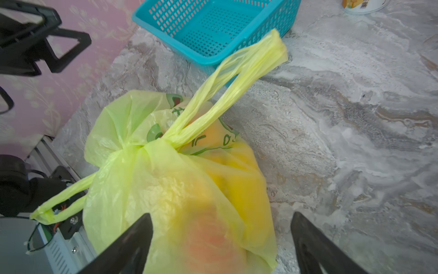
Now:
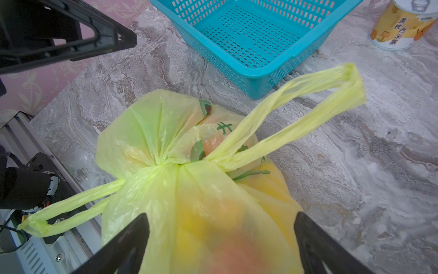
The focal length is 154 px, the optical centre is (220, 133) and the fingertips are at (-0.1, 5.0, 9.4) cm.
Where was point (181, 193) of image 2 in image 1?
[136, 168]
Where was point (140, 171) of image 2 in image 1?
[109, 156]
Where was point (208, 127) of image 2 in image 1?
[164, 112]
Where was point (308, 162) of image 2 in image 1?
[282, 138]
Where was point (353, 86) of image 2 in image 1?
[269, 47]
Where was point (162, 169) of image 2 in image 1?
[123, 152]
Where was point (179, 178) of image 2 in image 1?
[137, 156]
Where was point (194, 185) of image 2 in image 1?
[147, 160]
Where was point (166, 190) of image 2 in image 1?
[123, 166]
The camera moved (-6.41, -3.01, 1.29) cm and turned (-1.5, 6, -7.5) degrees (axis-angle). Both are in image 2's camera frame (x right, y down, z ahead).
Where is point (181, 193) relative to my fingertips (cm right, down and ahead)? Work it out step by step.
Match in image 1: (136, 168)
Lens distortion: small
Corrected for the turn = (136, 168) rotated by (1.5, -6, 7.5) degrees = (110, 153)
Parallax in x = 110 - 181 = -71 px
Pixels from centre = 110 - 220 = -110 px
Depth = (focal length * move right - pixels from centre * move ahead) / parallax = (154 * (-6.41) - (-110) * 1.29) / (-71) = (-987.14 - (-141.9)) / (-71) = -845.24 / (-71) = 11.9 cm
Right of the camera: about -3.0 cm
Down from the camera: about 4.3 cm
Offset = (right, down, depth) - fingertips = (-3.0, 4.3, 11.9) - (-0.1, 5.0, 9.4) = (-2.9, -0.7, 2.5) cm
Is that point where the fingertips would close? no
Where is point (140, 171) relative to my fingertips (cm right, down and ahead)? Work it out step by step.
Match in image 1: (109, 156)
Lens distortion: small
Corrected for the turn = (109, 156) rotated by (1.5, -6, 7.5) degrees = (81, 137)
Parallax in x = 81 - 140 = -59 px
Pixels from centre = 81 - 220 = -139 px
Depth = (focal length * move right - pixels from centre * move ahead) / parallax = (154 * (-6.41) - (-139) * 1.29) / (-59) = (-987.14 - (-179.31)) / (-59) = -807.83 / (-59) = 13.7 cm
Right of the camera: about -7.2 cm
Down from the camera: about 3.1 cm
Offset = (right, down, depth) - fingertips = (-7.2, 3.1, 13.7) - (-0.1, 5.0, 9.4) = (-7.1, -1.9, 4.3) cm
Is that point where the fingertips would close? no
